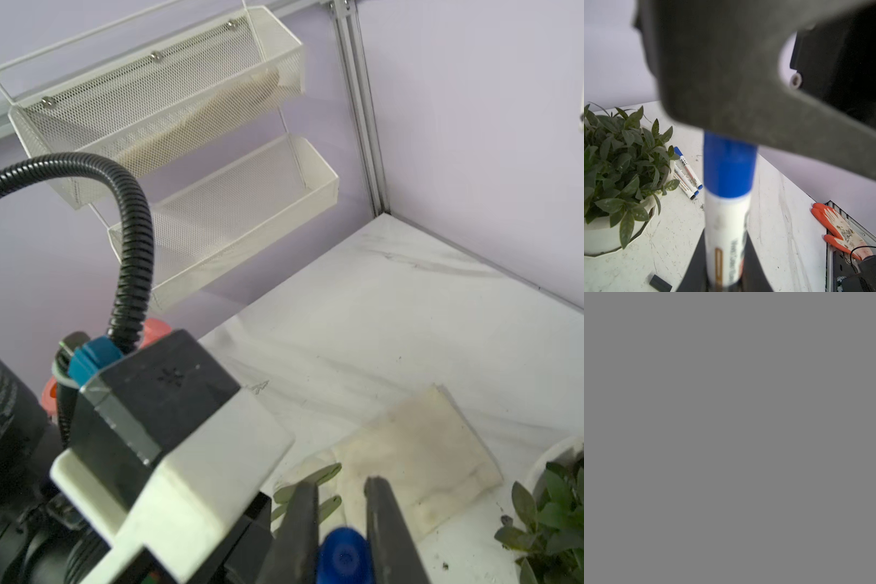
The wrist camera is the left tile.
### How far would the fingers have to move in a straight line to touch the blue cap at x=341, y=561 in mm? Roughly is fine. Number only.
24

